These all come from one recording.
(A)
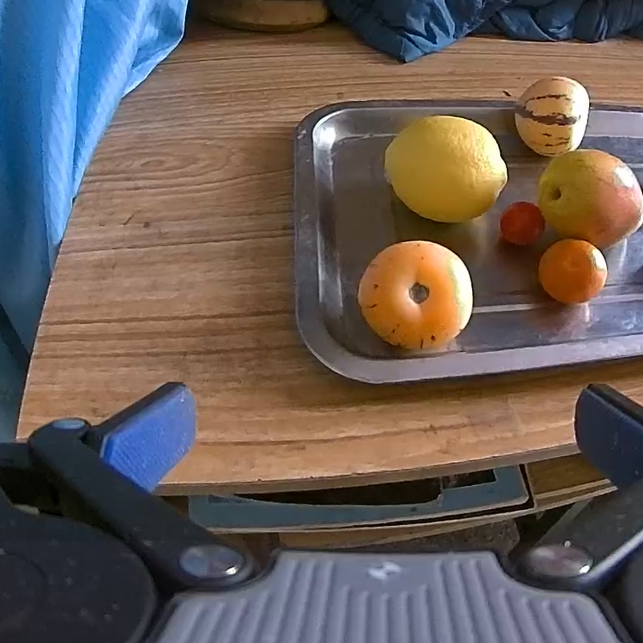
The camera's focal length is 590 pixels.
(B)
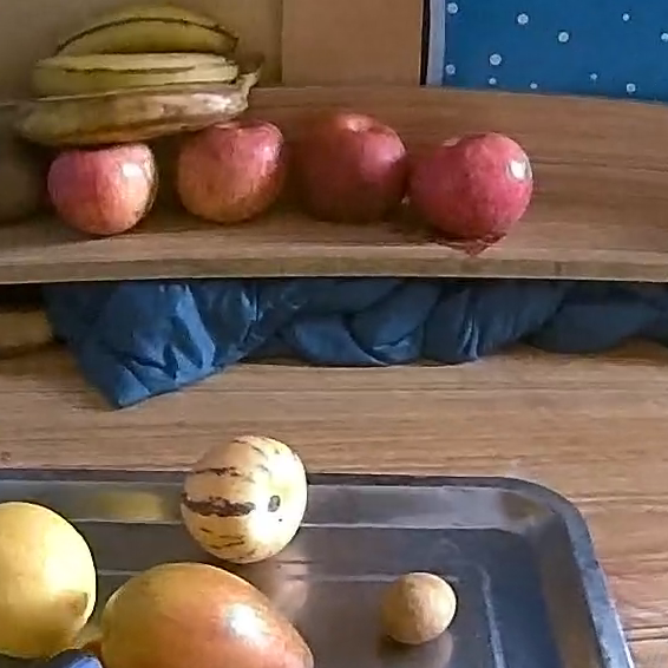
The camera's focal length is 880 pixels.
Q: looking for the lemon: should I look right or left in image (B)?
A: left
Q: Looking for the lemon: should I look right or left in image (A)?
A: right
